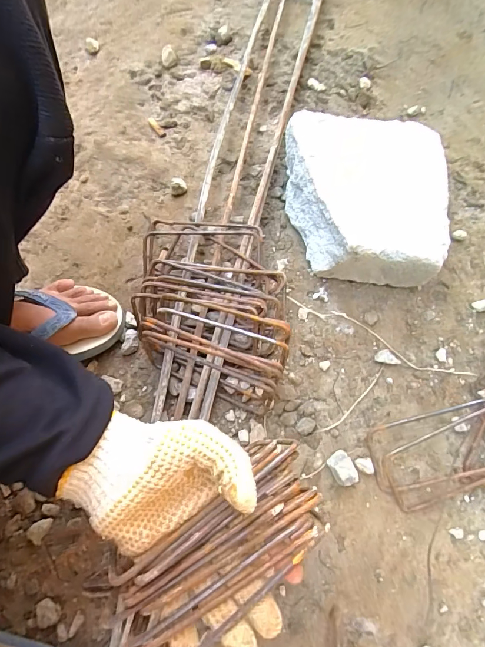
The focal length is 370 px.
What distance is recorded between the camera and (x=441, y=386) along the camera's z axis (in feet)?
1.41

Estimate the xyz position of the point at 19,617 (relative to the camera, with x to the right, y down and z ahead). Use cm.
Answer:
(-21.7, 28.7, 35.8)

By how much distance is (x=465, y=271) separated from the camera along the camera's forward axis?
0.48 m

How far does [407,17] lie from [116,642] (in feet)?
3.07

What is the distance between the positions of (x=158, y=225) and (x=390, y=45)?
0.50m

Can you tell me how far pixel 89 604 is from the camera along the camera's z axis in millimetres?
366

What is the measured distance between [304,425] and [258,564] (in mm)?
180

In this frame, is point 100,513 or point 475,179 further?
point 475,179

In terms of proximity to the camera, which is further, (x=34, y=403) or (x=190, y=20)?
(x=190, y=20)

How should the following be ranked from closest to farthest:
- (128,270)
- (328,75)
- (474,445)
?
(474,445) < (128,270) < (328,75)

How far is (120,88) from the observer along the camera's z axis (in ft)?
1.98

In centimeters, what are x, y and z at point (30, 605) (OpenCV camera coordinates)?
(-21.0, 27.8, 36.3)

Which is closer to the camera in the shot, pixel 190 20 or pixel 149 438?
pixel 149 438

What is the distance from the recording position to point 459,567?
0.38 meters

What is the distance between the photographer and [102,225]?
522 mm

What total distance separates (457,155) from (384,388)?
1.215 ft

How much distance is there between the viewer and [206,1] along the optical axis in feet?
2.10

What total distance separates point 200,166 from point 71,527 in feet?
1.62

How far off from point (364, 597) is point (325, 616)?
43mm

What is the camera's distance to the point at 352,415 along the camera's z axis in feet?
1.37

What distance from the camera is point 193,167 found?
0.55 m

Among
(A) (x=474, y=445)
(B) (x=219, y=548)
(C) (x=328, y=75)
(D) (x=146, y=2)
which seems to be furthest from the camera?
(D) (x=146, y=2)

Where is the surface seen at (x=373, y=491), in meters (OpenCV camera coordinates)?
(0.142, 0.182, 0.399)
